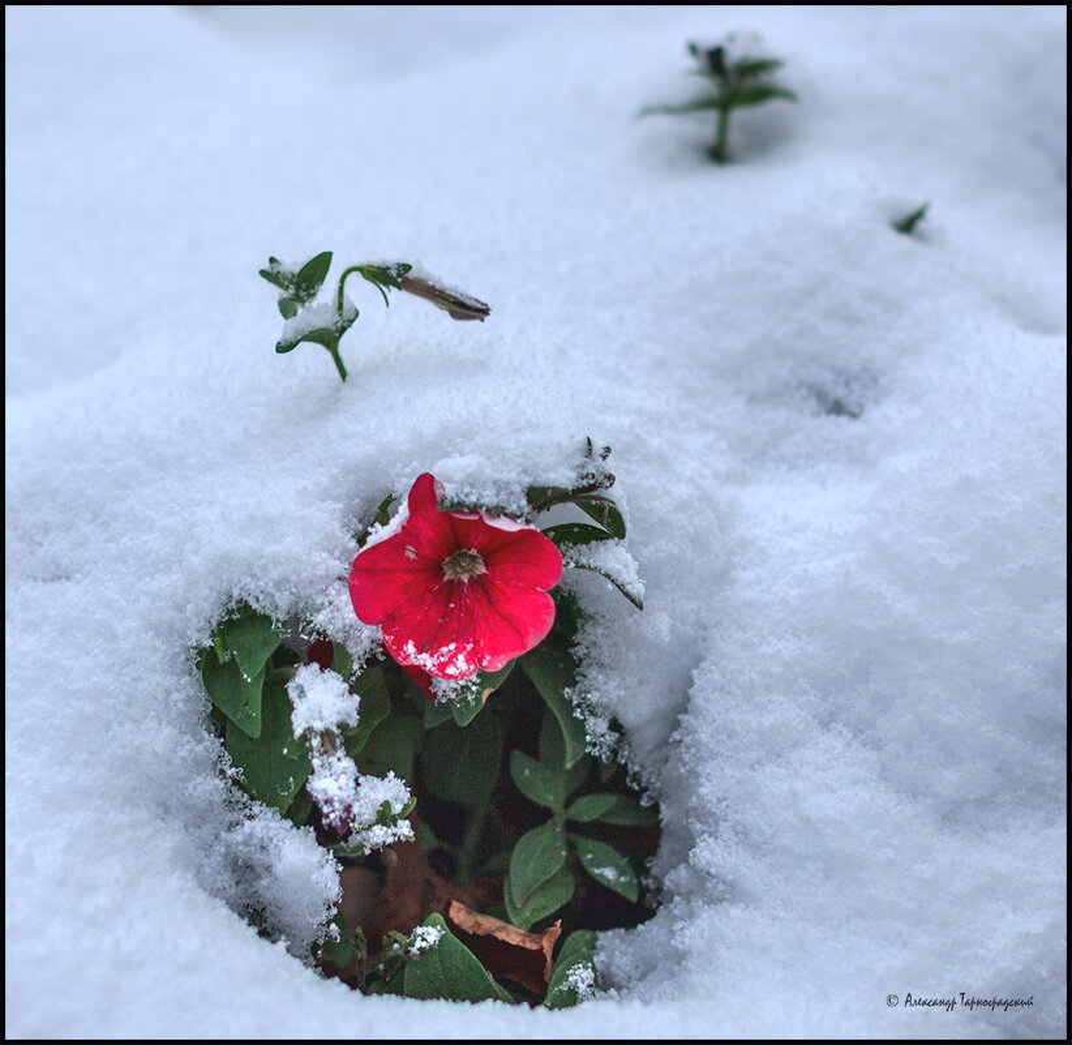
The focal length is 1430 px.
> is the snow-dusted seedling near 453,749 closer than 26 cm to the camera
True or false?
false
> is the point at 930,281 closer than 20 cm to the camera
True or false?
false
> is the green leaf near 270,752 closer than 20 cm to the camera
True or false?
false
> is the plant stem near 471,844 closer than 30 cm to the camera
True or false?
false
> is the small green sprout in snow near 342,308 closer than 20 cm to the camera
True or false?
false
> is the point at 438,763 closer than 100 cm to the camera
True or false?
true
